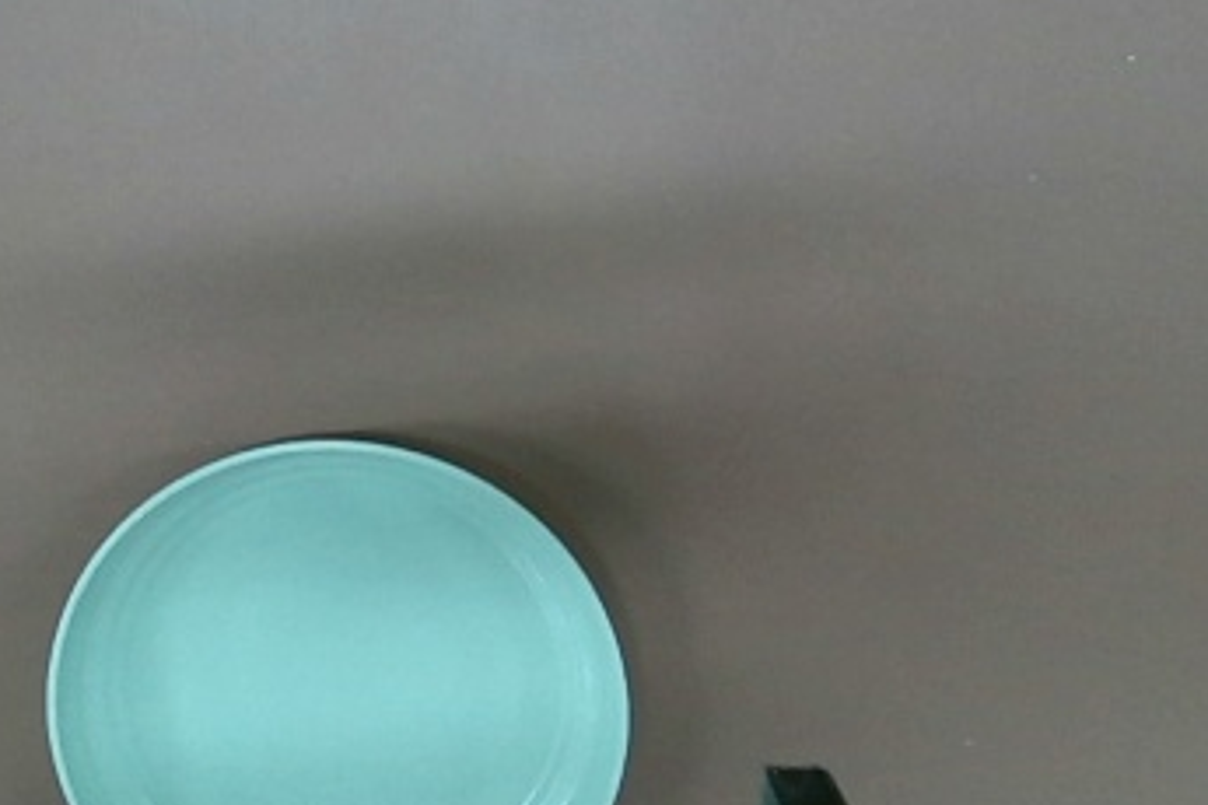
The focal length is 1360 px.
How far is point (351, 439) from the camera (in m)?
0.464
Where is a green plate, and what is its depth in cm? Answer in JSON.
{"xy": [341, 715], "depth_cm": 47.7}
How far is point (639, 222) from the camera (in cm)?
44.9
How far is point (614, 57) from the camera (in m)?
0.439
